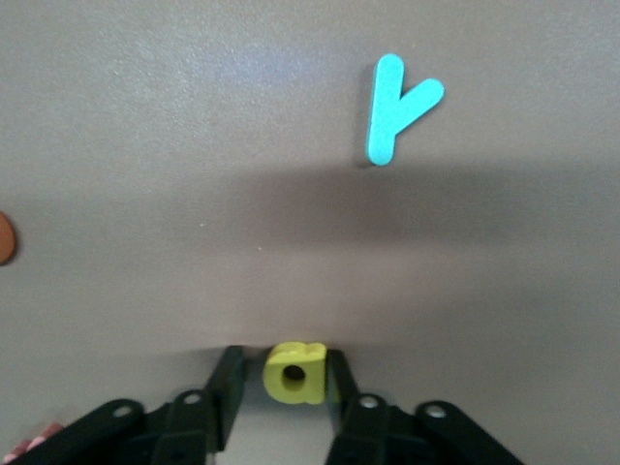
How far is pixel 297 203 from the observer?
140 millimetres

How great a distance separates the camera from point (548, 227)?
13.8 centimetres

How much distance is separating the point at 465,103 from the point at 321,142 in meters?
0.05

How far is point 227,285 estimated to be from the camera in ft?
0.49

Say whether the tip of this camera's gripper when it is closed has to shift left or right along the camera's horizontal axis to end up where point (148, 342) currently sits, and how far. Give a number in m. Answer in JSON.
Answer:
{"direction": "left", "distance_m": 0.058}

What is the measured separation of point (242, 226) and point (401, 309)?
7.0cm

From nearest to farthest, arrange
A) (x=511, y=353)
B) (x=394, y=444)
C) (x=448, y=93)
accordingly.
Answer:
(x=394, y=444)
(x=448, y=93)
(x=511, y=353)

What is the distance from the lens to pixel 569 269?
14.2cm

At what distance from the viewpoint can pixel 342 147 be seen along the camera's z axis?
13.5 centimetres

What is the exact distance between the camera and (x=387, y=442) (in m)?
0.10

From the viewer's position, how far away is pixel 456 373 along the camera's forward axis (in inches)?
6.06

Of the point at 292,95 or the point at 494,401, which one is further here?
the point at 494,401

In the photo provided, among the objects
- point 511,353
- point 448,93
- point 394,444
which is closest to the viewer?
point 394,444

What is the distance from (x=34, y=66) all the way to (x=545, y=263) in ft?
0.66

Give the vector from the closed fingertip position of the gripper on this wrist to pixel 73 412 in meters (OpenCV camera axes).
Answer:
(-0.097, 0.020, 0.003)

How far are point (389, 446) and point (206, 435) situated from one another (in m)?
0.05

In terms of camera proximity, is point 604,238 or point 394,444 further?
point 604,238

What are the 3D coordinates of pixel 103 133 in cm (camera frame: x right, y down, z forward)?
(-7.7, -3.7, 13.7)

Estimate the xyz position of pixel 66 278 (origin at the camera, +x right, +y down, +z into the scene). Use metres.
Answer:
(-0.100, 0.018, 0.151)

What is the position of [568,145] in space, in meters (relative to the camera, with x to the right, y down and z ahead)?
(0.090, -0.031, 0.131)

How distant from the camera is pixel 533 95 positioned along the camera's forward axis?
0.13 meters

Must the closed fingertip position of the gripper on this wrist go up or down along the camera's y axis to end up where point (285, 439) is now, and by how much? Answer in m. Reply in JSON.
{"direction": "down", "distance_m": 0.031}

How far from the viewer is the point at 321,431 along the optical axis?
16.3 cm

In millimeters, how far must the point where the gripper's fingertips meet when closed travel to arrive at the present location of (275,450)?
38

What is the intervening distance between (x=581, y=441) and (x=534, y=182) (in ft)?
0.38

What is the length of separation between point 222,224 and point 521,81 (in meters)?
0.12
